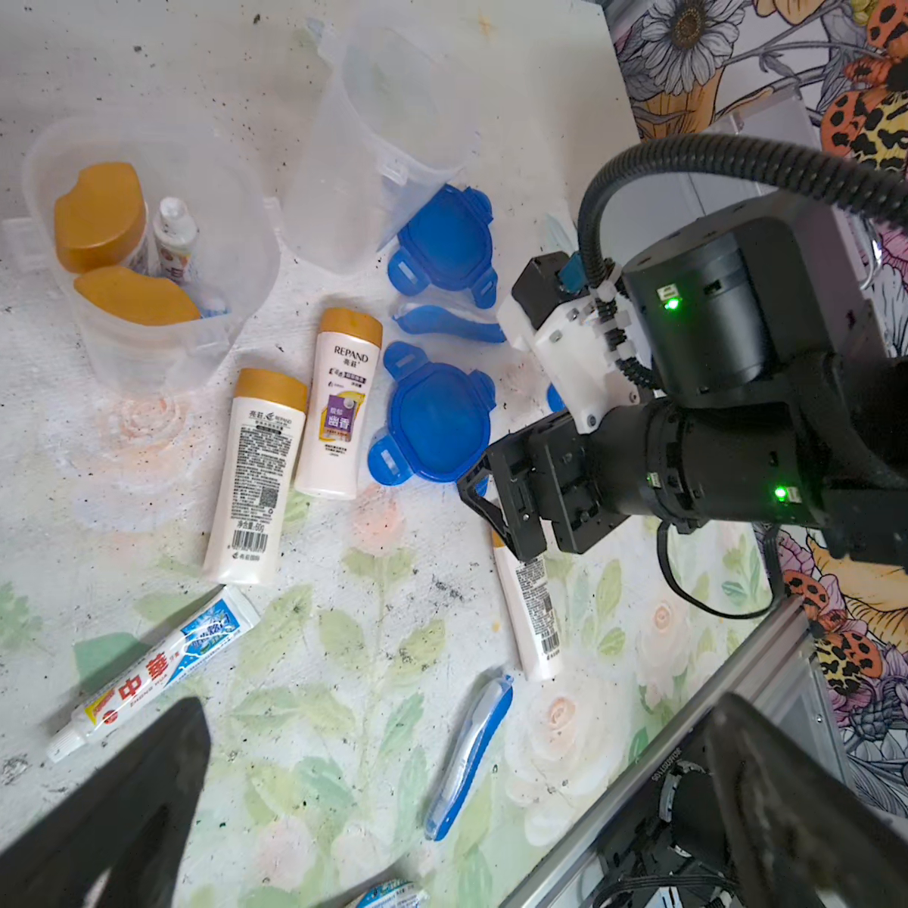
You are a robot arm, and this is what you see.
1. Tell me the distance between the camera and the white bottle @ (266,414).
30.6 centimetres or so.
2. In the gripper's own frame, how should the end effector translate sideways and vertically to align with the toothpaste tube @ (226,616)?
Move the gripper 13.7 centimetres left and 12.8 centimetres down.
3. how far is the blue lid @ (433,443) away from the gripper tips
28.2 centimetres.
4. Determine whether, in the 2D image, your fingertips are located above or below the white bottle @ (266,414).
In the 2D image, the fingertips are below the white bottle @ (266,414).
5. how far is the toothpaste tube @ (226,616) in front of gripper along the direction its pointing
About 15.6 centimetres along the axis.
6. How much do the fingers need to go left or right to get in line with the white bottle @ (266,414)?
About 11.9 centimetres left.
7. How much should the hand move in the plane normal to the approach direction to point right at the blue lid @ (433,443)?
The sideways and vertical offset from the gripper's axis to the blue lid @ (433,443) is 2.3 centimetres left and 8.1 centimetres down.
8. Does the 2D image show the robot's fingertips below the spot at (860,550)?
Yes.
